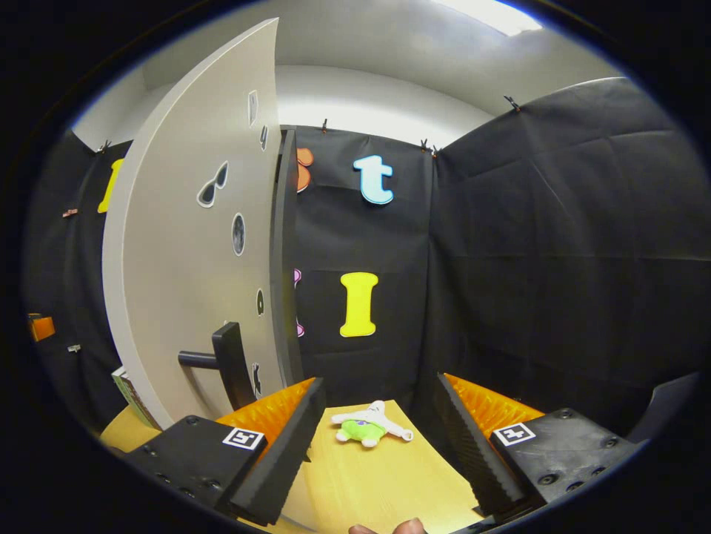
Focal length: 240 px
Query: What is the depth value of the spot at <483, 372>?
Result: 75.5 cm.
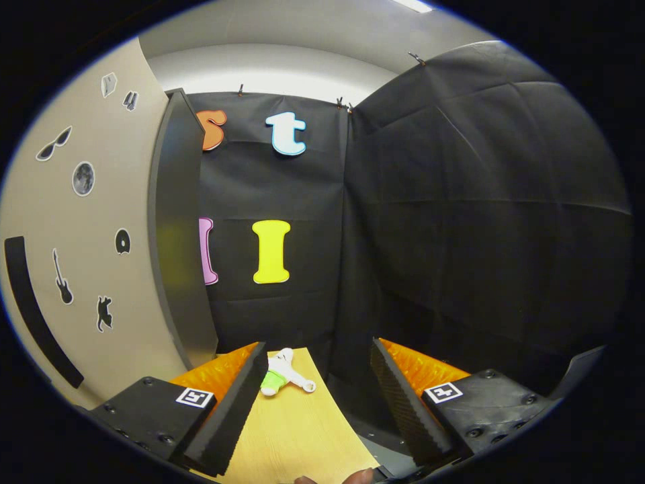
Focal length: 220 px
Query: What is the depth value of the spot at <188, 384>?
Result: 6.9 cm.
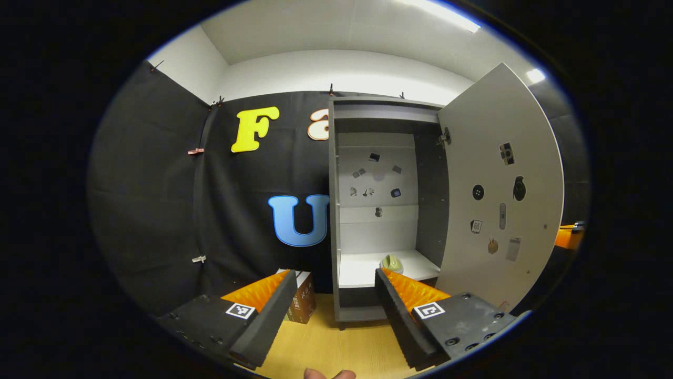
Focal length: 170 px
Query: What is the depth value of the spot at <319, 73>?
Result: 89.9 cm.
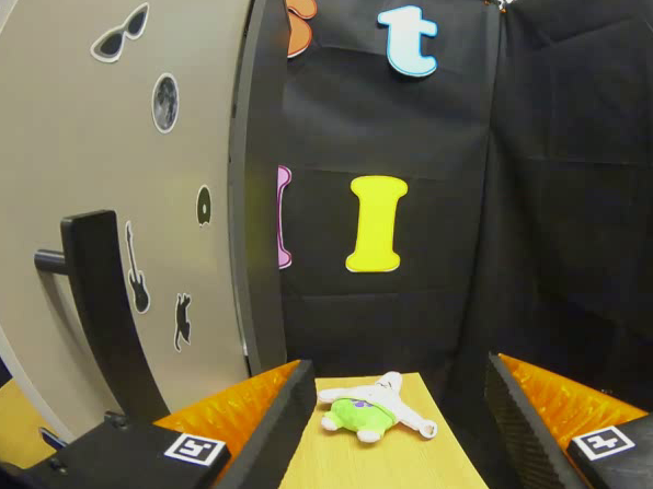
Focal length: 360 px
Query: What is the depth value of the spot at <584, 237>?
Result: 65.3 cm.
